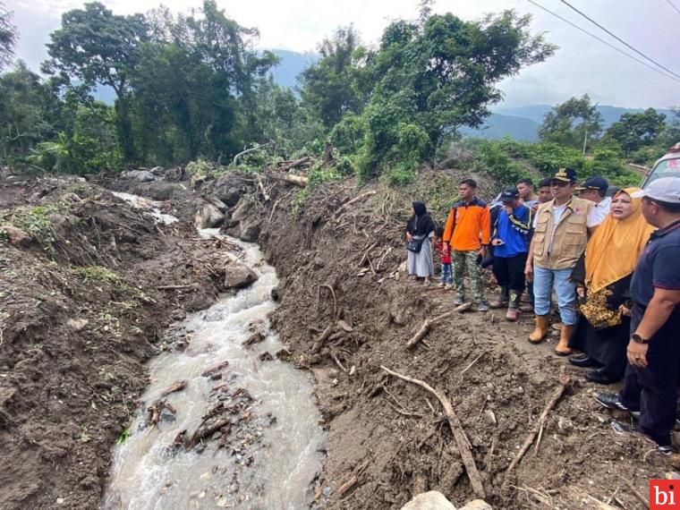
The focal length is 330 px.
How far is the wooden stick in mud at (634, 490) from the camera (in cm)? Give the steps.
Endpoints: (621, 477), (649, 506)
True span ≈ 27.8 cm
Span in pixels = sqrt((649 - 621)^2 + (506 - 477)^2) = 40 px
Depth = focal length * true span / span in pixels = 330 * 27.8 / 40 = 229.3 cm
